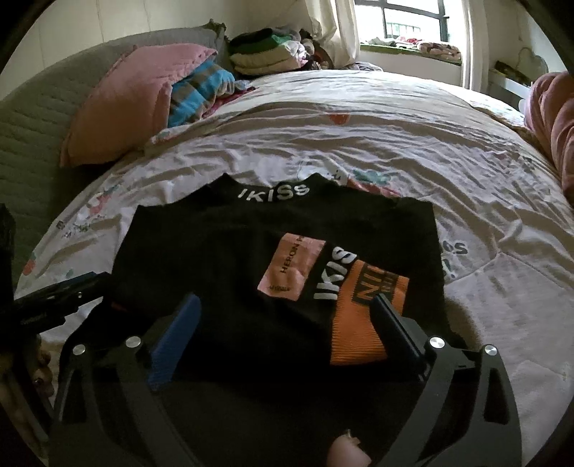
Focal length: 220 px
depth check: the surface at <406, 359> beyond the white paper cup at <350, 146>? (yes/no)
I don't see the white paper cup anywhere in the frame.
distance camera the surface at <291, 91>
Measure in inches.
~30.4 inches.
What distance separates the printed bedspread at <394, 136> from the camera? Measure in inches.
~14.0 inches.
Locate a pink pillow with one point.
<125, 100>
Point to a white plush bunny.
No white plush bunny in view, so I can't say.
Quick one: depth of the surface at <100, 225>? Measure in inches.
~12.9 inches.
